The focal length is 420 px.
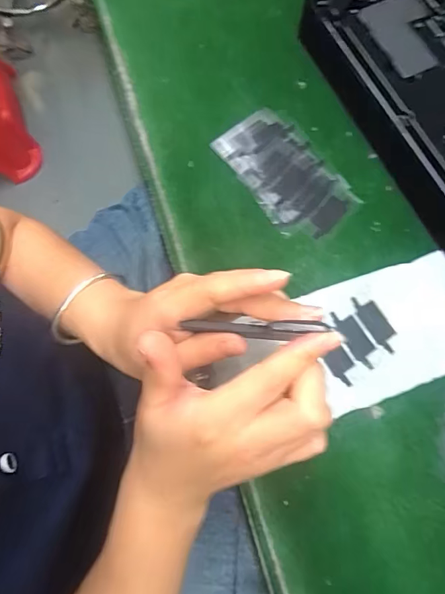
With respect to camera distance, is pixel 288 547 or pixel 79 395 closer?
pixel 288 547

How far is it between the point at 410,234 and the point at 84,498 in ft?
1.065

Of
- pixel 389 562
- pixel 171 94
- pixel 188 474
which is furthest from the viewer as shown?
pixel 171 94

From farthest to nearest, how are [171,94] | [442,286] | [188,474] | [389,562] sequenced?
[171,94]
[442,286]
[389,562]
[188,474]

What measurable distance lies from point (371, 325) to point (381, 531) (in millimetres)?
138

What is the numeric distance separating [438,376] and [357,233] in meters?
0.127

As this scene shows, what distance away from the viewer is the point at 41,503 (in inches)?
11.73

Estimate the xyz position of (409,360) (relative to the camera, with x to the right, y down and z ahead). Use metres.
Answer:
(0.145, 0.047, 0.316)

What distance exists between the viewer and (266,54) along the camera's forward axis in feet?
1.184

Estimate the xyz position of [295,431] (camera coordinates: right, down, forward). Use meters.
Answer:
(0.036, 0.062, 0.207)

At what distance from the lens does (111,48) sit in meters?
0.367

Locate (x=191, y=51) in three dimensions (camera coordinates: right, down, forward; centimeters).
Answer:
(-2.9, -23.0, 36.6)

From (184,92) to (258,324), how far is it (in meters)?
0.245

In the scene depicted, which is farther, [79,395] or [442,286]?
[79,395]

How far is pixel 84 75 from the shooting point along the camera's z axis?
129.7cm

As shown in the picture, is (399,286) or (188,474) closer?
(188,474)

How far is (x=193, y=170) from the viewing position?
1.135ft

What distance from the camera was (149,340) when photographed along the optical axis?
204 millimetres

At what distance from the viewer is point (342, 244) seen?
33.2 centimetres

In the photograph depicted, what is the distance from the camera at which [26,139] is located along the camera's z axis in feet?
3.749

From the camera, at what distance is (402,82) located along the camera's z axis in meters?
0.297

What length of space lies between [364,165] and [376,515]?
270mm

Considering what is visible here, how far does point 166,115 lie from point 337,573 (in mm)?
371
